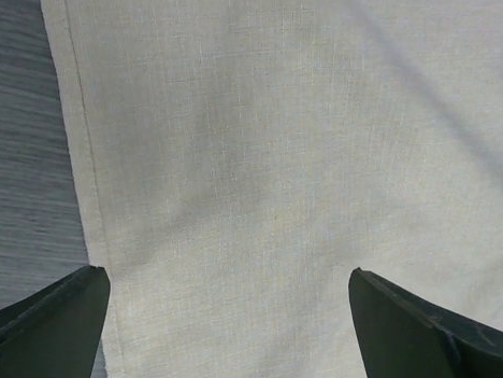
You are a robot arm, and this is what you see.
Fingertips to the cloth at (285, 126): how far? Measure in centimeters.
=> Roughly 10.5 centimeters.
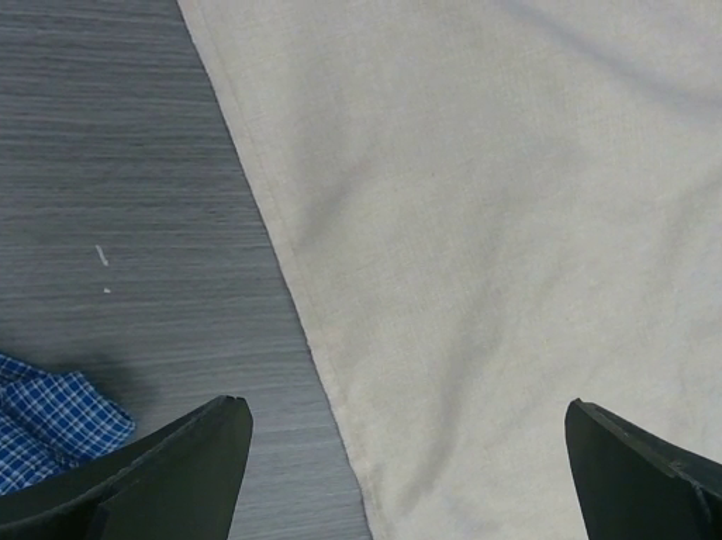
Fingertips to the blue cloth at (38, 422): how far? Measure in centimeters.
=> Roughly 20.5 centimeters.
